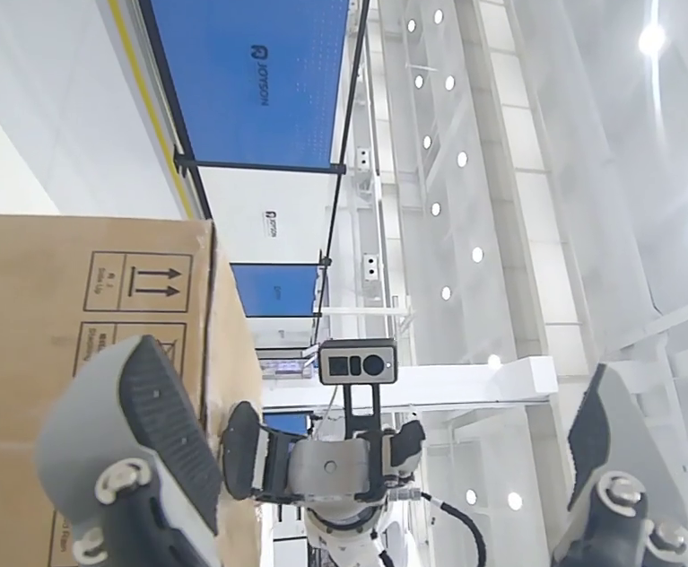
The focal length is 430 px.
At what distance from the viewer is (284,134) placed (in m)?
2.915

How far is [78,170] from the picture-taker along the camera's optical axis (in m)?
1.757

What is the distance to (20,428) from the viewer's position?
19.2cm

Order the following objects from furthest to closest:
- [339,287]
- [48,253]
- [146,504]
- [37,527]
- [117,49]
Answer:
[339,287]
[117,49]
[48,253]
[37,527]
[146,504]

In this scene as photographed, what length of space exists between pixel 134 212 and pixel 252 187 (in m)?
1.139

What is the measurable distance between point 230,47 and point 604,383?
2678 millimetres

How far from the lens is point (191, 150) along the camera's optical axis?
303.5 cm

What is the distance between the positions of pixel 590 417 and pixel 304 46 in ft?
8.584

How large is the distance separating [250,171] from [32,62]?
5.827 feet

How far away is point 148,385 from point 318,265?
4.216 m

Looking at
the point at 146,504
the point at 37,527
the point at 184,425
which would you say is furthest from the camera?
the point at 37,527

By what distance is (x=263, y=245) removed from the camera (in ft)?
13.071

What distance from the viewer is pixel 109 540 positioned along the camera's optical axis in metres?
0.066

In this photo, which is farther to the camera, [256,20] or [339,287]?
[339,287]

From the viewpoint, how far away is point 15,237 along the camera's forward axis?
22.7 cm

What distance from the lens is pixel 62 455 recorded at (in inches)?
3.03

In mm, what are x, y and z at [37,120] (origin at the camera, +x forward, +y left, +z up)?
(1483, 978, 515)

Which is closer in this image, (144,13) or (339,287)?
(144,13)

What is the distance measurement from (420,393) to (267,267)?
2.534 metres

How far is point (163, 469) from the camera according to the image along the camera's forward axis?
2.98 inches

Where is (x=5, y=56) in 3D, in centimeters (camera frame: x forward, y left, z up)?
(132.7, 96.0, 64.1)

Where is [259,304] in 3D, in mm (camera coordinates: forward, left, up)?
(5018, 955, -250)

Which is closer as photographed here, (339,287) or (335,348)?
(335,348)
